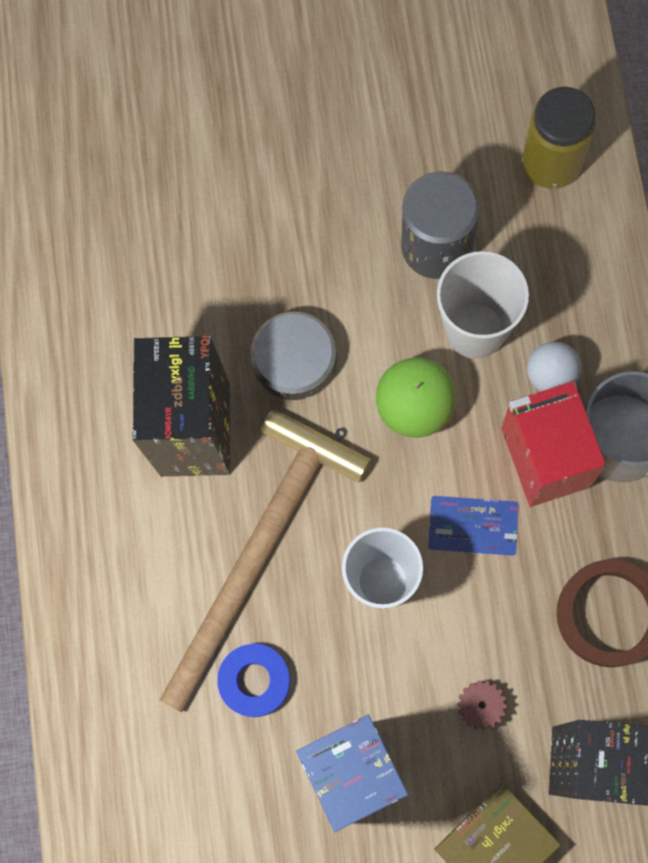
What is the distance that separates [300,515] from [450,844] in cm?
34.3

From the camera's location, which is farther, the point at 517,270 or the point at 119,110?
the point at 119,110

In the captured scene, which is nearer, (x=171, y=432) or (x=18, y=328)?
(x=171, y=432)

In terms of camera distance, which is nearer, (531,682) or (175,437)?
(175,437)

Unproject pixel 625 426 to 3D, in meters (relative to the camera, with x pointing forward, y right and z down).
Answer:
(1.409, 0.299, -0.005)

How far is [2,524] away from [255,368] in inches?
31.85

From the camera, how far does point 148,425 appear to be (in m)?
1.26

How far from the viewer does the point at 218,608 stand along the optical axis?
1.36 metres

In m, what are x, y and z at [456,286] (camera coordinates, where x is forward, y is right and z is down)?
(1.389, 0.129, -0.142)

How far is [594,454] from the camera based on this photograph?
1296 millimetres

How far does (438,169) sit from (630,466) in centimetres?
38.3

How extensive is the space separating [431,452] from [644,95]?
3.363 ft

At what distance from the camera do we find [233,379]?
1.44 meters

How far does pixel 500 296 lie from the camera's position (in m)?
1.41

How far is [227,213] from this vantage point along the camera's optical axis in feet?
4.87

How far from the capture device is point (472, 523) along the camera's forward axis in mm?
1397

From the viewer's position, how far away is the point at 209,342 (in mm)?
1281
